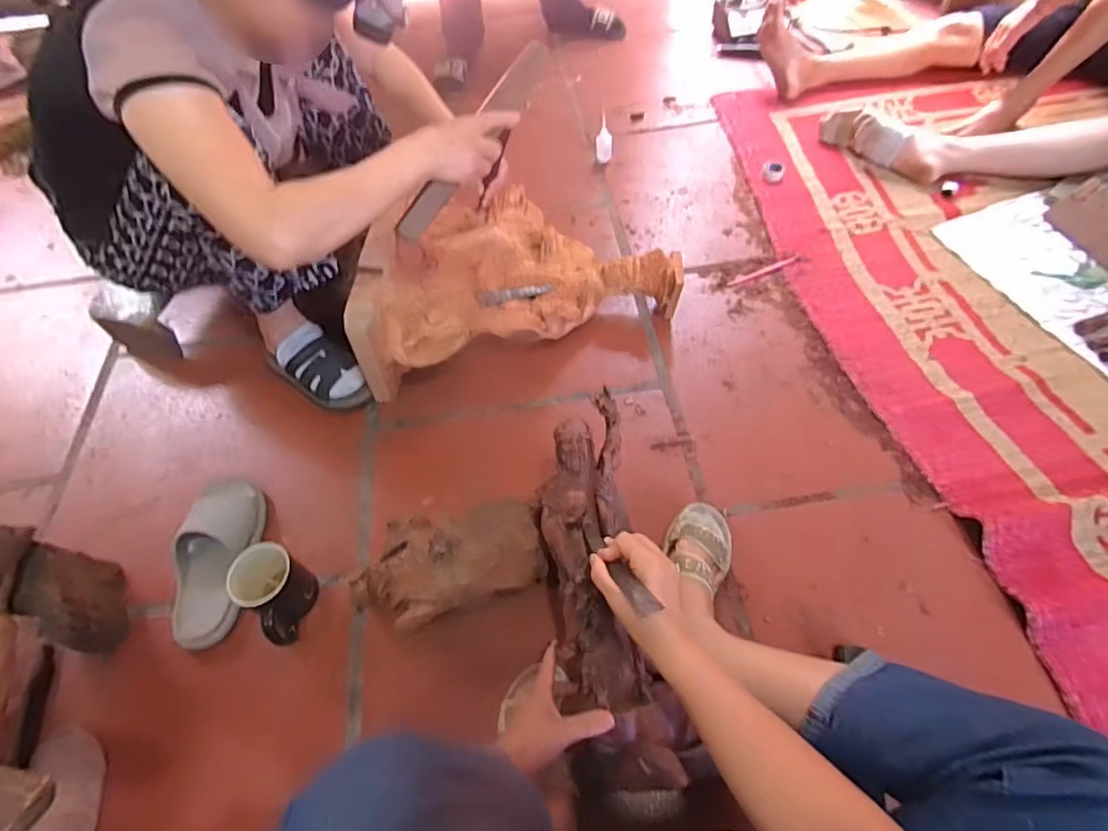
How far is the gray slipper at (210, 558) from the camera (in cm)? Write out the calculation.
Edges: (237, 477), (184, 649)
True span parallel to the image plane ≈ 26.4 cm
Apparent span = √((237 − 184)² + (649 − 477)²) = 180 px
Focal length ≈ 550 px
Distance = focal length × true span / apparent span = 550 × 26.4 / 180 = 80.7 cm
